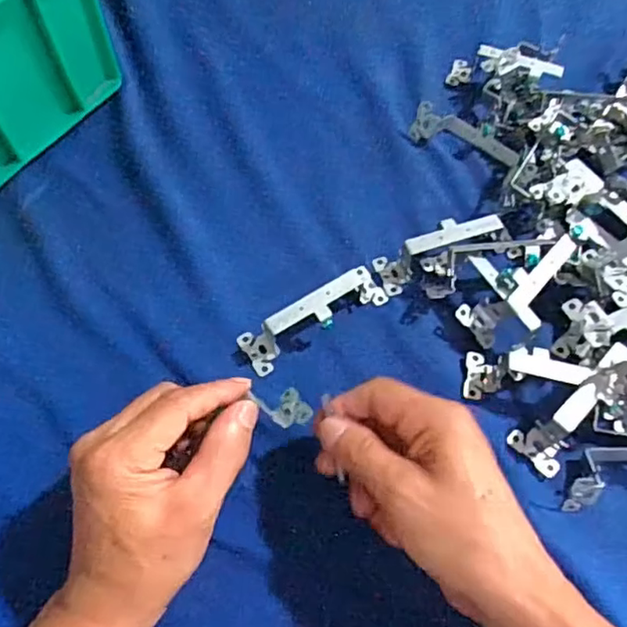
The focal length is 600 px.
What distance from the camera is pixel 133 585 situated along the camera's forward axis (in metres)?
0.280

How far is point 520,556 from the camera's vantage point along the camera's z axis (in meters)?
0.275

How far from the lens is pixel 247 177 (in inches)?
18.48

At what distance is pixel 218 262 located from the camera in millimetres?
434

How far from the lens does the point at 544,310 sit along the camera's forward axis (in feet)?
1.347

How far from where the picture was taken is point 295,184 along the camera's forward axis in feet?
1.528

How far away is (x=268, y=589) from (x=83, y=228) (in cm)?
28.4

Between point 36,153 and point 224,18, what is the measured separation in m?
0.219

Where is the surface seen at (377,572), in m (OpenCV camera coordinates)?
(0.037, 0.149, 0.342)

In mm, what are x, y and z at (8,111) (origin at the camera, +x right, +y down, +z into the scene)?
(-223, -148, 436)

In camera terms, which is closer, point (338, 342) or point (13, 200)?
point (338, 342)

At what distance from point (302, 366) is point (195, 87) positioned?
275mm

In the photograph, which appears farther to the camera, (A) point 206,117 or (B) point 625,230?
(A) point 206,117

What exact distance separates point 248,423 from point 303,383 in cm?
8.9

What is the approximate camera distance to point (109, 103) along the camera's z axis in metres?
0.501

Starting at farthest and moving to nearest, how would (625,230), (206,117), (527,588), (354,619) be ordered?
1. (206,117)
2. (625,230)
3. (354,619)
4. (527,588)

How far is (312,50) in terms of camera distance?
530 millimetres

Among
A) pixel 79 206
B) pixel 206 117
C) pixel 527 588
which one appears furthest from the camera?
pixel 206 117

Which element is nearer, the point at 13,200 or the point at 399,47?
the point at 13,200

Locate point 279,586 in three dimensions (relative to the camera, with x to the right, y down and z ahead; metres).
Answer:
(-0.020, 0.158, 0.343)

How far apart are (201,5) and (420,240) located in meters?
0.344

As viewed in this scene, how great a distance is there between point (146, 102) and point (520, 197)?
12.44 inches

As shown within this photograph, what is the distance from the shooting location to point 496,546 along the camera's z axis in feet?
0.896
